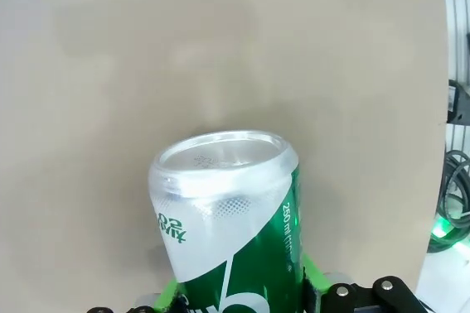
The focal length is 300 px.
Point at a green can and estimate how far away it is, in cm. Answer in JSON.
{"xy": [228, 250], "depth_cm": 8.8}
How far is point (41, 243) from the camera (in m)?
0.12
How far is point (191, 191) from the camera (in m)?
0.08
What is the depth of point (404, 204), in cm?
17.9
